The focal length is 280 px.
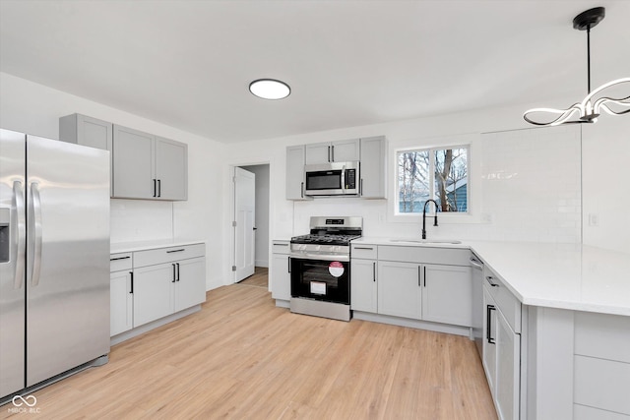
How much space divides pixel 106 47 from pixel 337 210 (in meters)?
2.86

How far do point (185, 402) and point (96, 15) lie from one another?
2.45 meters

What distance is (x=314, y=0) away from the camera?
5.02 feet

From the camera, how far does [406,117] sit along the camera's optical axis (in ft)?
11.2

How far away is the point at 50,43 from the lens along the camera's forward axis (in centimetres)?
191

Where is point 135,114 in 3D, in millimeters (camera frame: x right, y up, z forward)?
(-2128, 1131, 3297)

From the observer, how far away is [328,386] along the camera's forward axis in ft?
6.48

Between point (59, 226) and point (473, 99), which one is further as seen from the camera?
point (473, 99)

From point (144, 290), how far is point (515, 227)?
3918 mm

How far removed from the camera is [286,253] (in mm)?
3590

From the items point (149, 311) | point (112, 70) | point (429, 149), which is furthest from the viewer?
point (429, 149)

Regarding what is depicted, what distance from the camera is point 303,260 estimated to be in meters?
3.40

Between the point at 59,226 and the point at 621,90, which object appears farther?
the point at 621,90

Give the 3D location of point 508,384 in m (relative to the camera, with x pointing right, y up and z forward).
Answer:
(0.93, -0.84, 1.34)

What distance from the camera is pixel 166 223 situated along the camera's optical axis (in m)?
3.70

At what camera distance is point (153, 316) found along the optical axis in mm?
2852

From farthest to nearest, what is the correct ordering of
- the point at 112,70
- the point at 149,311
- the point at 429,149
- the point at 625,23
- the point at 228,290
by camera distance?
1. the point at 228,290
2. the point at 429,149
3. the point at 149,311
4. the point at 112,70
5. the point at 625,23

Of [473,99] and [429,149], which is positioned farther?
[429,149]

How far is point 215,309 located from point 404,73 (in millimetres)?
3338

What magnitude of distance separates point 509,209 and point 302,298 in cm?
254

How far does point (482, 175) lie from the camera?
10.3 ft

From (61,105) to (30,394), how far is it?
7.98 feet

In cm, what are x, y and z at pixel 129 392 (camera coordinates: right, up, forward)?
(-126, -125, 189)
